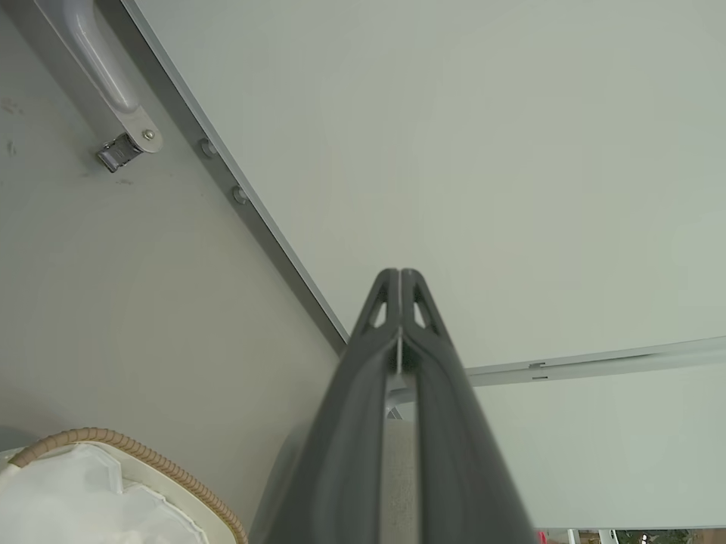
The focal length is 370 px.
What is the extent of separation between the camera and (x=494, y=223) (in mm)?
604

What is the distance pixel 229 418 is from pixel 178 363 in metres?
0.132

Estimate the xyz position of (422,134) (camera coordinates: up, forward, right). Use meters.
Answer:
(0.204, 0.539, 0.089)

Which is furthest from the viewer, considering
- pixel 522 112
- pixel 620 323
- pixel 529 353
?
pixel 529 353

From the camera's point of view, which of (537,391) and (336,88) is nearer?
(336,88)

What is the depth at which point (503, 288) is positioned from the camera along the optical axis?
2.239 feet

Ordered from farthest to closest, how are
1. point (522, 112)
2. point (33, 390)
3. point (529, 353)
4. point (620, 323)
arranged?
point (529, 353) → point (620, 323) → point (522, 112) → point (33, 390)

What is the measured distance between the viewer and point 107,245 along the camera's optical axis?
503 millimetres

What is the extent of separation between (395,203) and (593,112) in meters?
0.313

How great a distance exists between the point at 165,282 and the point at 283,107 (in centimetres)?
31.7

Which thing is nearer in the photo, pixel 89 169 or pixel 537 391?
pixel 89 169

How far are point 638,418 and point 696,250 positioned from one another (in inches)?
19.40

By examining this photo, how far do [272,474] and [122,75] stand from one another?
656 mm

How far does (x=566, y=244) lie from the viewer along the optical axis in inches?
23.66

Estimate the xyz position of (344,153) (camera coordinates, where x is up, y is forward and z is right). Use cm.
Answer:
(18.8, 58.4, -2.9)

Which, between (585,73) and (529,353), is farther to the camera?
(529,353)

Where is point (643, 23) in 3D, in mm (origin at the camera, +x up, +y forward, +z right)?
(294, 391, 329)

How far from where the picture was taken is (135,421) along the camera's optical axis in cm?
48.8

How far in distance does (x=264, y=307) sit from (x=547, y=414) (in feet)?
2.391

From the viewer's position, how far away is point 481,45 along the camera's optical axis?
1.477ft

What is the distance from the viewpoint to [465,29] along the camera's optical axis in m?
0.443

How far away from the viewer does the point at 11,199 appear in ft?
1.363

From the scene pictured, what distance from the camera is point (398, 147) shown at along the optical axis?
1.832ft
